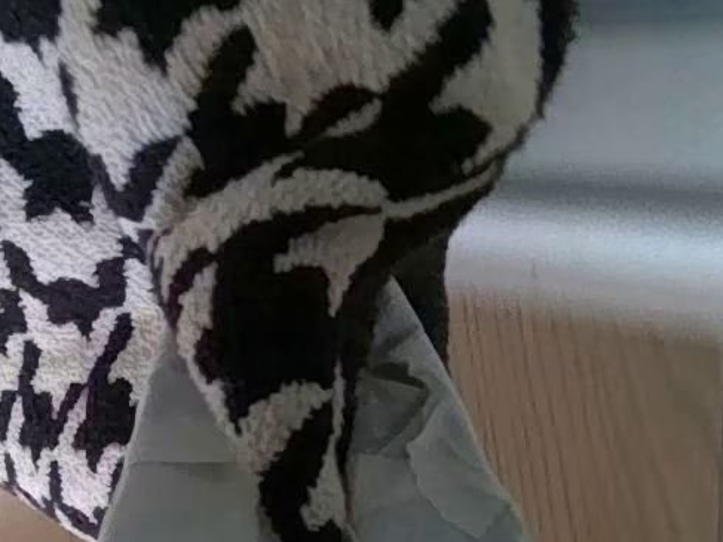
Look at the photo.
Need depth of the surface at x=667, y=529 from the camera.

Maybe 31.8 centimeters.

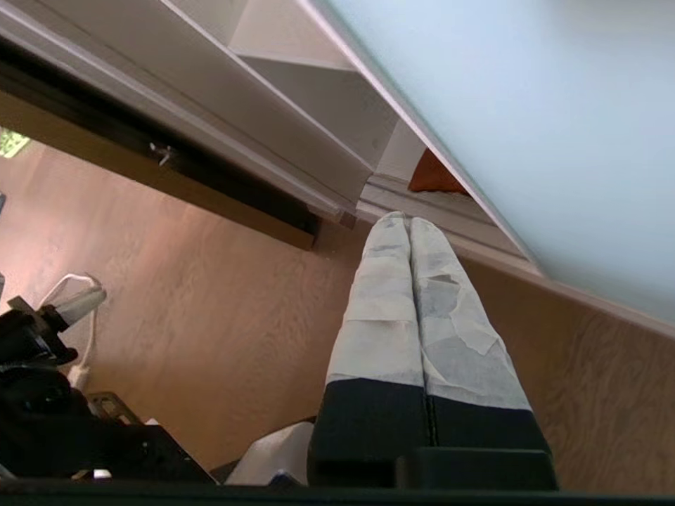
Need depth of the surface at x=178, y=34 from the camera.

Maybe 62.5 centimeters.

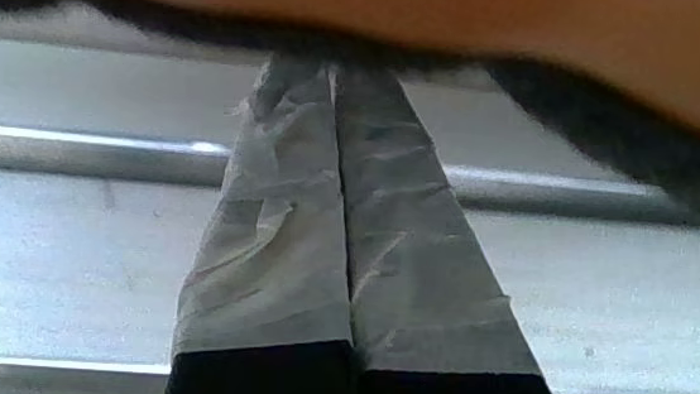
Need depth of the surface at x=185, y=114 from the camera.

Maybe 15.4 centimeters.

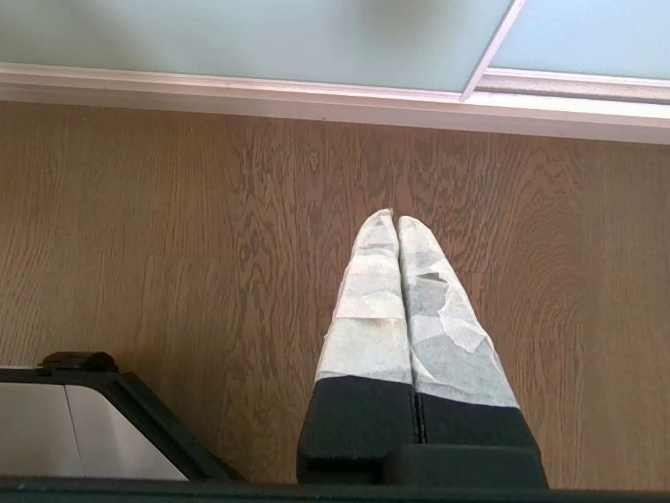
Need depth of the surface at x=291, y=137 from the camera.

Maybe 68.4 centimeters.

